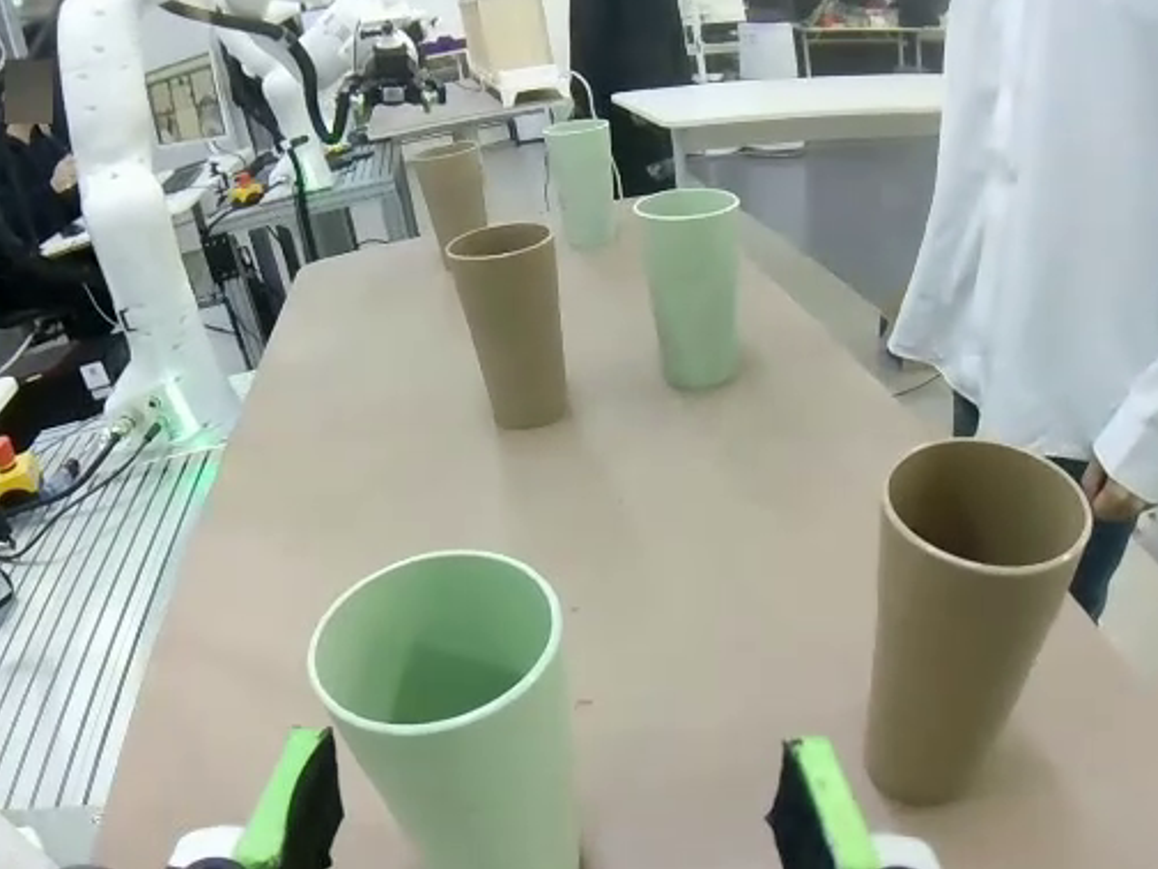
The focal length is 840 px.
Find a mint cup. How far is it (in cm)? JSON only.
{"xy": [690, 226], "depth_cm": 62.6}
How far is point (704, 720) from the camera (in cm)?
39.8
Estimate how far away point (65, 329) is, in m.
2.867
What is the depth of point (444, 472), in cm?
67.9
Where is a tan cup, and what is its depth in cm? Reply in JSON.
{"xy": [986, 520], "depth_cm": 30.2}
